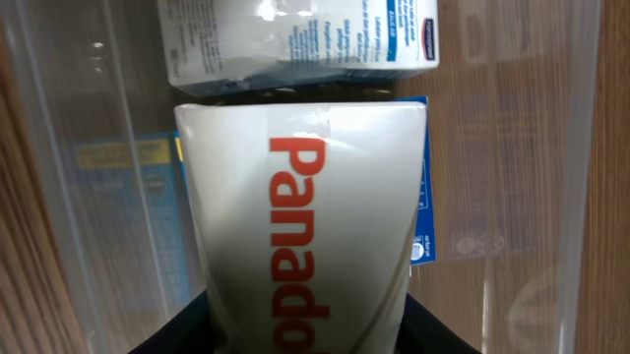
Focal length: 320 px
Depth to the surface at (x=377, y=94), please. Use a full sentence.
The surface at (x=377, y=94) has a depth from the camera of 17.0cm.
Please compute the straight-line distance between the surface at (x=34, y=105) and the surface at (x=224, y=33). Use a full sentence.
Measured point to point, the surface at (x=34, y=105) and the surface at (x=224, y=33) are 11.2cm apart.
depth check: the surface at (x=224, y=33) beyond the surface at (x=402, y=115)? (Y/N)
Y
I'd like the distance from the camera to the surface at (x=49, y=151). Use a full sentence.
Seen from the camera, the surface at (x=49, y=151) lies at a depth of 15.8cm.
